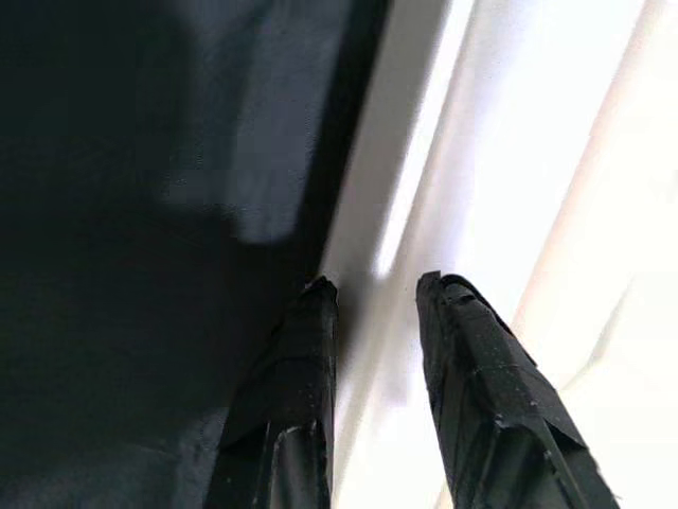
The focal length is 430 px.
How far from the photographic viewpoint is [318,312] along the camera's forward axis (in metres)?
0.085

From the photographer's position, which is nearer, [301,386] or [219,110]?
[301,386]

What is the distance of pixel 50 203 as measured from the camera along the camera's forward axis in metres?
0.095

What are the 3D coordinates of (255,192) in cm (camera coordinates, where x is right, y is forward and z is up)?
(-2.1, 10.8, 1.4)

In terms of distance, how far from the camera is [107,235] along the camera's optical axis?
0.101 meters

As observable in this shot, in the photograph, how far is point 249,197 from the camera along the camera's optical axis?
108 millimetres

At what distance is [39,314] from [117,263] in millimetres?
22

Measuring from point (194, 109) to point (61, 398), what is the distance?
3.19 inches

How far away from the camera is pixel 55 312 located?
103 millimetres

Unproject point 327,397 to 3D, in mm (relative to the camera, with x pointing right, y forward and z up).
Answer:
(-2, 68, -23)

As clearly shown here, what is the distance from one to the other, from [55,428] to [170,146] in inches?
3.15

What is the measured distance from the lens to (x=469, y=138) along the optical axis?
4.08 inches

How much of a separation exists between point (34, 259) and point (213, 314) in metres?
0.043

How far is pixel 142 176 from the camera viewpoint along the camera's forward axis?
9.9 centimetres

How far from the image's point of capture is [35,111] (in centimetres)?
8.9

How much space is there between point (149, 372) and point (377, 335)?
6.2cm

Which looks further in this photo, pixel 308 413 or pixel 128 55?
pixel 128 55

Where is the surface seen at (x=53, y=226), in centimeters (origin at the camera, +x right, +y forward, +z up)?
(-6.5, 9.7, 0.5)

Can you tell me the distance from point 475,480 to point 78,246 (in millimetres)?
96

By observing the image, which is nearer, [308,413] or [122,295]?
[308,413]

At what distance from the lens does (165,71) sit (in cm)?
9.3
